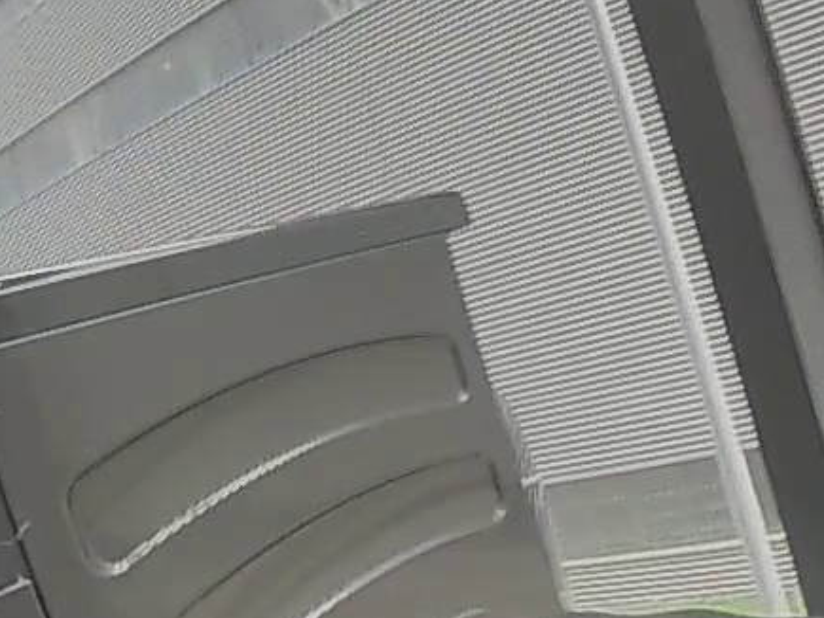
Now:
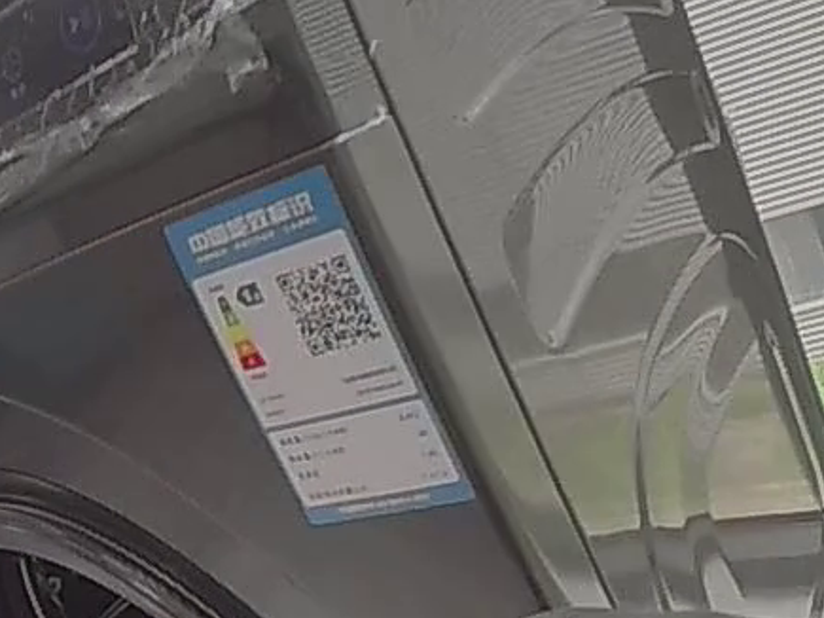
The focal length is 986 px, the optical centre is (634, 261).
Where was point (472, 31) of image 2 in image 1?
[142, 495]
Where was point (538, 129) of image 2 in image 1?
[207, 564]
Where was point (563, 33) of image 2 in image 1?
[270, 468]
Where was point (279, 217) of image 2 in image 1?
out of view
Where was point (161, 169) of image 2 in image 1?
out of view
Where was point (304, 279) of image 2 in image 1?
out of view
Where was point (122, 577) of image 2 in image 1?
out of view
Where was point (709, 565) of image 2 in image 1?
out of view
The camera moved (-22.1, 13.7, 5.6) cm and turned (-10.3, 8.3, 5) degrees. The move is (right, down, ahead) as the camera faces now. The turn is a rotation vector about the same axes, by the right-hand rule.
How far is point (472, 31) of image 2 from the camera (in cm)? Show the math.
In image 1: (142, 495)
Lens distortion: too large to triangulate
Depth ≈ 33.8 cm
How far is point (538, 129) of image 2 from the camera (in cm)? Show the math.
In image 1: (207, 564)
Lens distortion: too large to triangulate
Depth ≈ 36.8 cm
